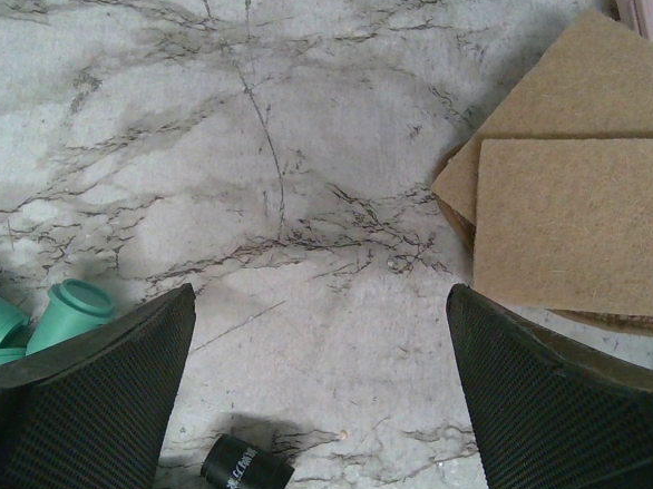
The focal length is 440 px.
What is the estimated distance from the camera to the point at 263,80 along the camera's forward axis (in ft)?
0.98

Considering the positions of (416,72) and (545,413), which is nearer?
(545,413)

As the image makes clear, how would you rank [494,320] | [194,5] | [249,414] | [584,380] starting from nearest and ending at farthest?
[584,380] → [494,320] → [249,414] → [194,5]

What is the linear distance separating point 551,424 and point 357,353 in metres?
0.19

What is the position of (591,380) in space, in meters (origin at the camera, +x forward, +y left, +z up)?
(0.071, -0.044, -0.022)

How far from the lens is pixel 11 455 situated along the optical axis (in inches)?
2.52

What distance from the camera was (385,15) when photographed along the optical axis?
1.037ft

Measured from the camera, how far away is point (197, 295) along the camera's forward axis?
0.27 m

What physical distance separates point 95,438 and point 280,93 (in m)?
0.25

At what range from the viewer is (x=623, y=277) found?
0.24 meters

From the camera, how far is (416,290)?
28.0cm

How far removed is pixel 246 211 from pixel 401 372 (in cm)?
14.0

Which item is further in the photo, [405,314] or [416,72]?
[416,72]

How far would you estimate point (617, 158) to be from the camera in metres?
0.25

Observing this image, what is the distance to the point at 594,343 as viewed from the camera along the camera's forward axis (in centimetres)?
28.4

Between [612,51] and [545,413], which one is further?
[612,51]

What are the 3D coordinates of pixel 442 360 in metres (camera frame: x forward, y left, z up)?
(0.273, -0.073, -0.073)

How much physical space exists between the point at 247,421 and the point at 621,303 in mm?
225

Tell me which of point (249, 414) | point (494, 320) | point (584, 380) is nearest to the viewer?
point (584, 380)

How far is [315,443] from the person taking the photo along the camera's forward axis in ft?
0.84

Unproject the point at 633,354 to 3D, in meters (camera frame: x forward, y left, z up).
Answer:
(0.285, -0.203, -0.073)

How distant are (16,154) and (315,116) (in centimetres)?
19.2

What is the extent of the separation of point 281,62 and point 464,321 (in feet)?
0.78
